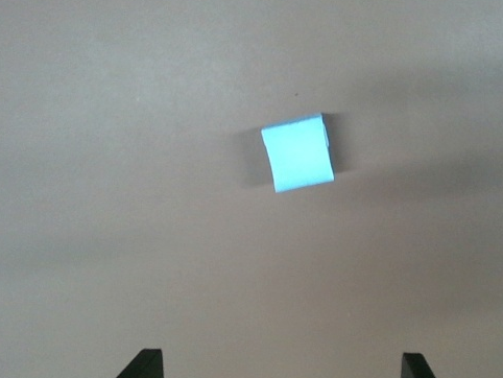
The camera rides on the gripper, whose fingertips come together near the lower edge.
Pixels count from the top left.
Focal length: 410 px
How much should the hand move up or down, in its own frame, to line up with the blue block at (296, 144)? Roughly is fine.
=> up 12 cm
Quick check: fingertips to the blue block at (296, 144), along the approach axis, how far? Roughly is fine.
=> 23 cm
